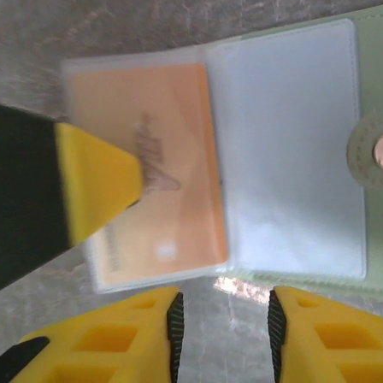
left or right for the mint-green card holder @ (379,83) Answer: From what I can see, right.
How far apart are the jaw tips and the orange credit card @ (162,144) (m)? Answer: Around 0.069 m, I'd say.
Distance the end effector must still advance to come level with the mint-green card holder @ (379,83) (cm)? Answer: 5.4 cm from the fingertips.
